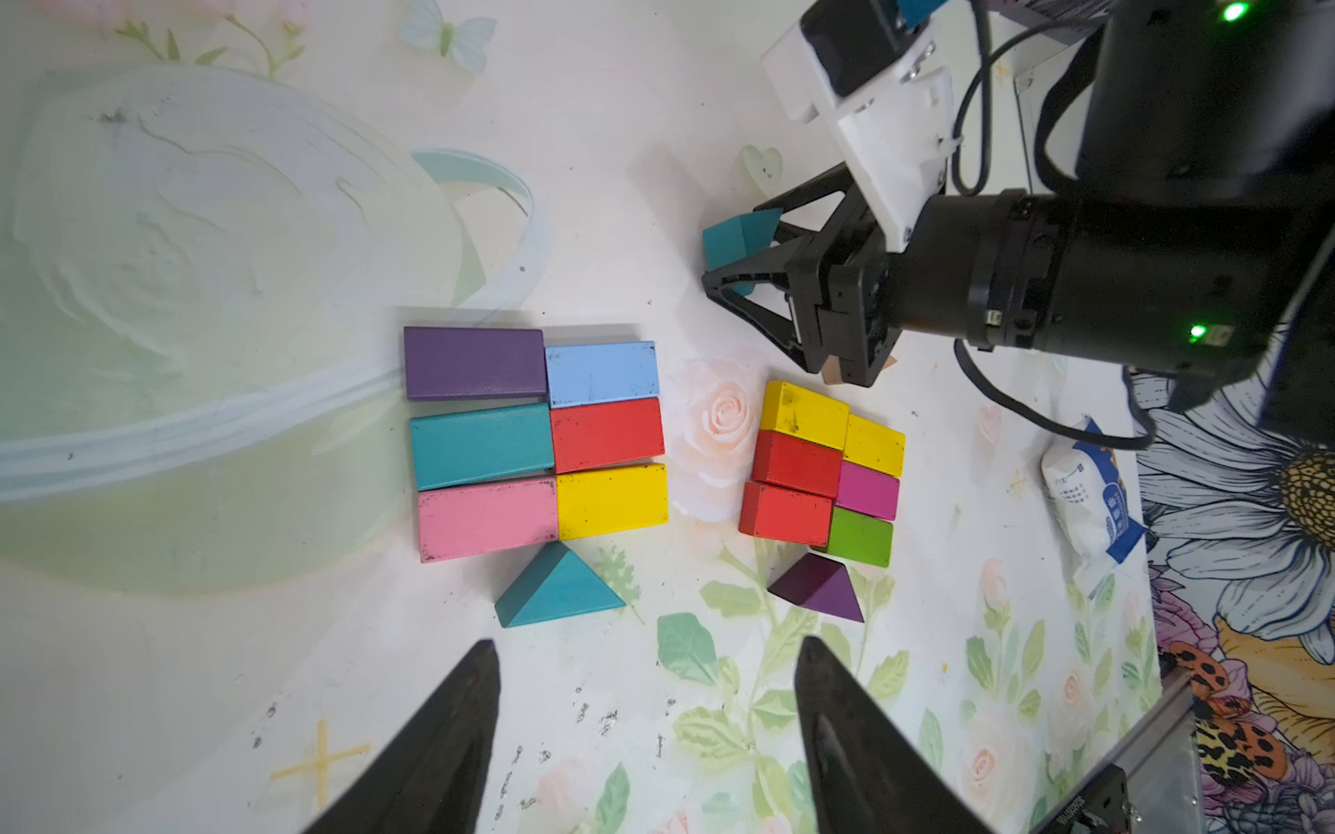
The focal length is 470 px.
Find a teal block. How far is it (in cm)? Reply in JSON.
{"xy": [558, 589], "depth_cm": 21.0}
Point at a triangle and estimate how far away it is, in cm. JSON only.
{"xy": [813, 586], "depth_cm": 28.3}
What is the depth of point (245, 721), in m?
0.181
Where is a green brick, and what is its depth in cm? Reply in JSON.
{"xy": [859, 534], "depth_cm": 31.5}
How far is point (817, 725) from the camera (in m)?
0.085
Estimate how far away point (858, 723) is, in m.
0.072
